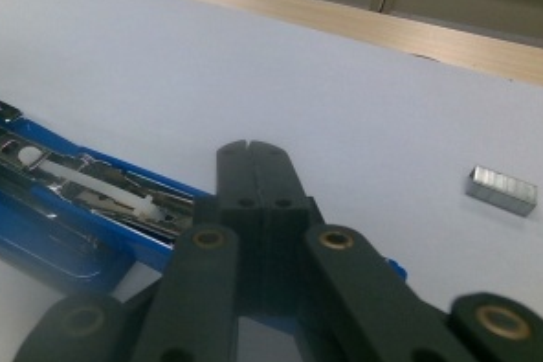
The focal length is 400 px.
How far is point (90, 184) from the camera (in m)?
0.132
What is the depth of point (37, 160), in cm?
14.0
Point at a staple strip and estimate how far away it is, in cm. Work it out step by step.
Location: (501, 188)
Edges: (496, 207), (507, 178)
Size in the image = sqrt((507 - 496)^2 + (207 - 178)^2) = 31 px
True size ≈ 1.4 cm
Depth = focal length * true size / size in the image = 400 * 1.4 / 31 = 18.1 cm
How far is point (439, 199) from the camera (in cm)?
17.0
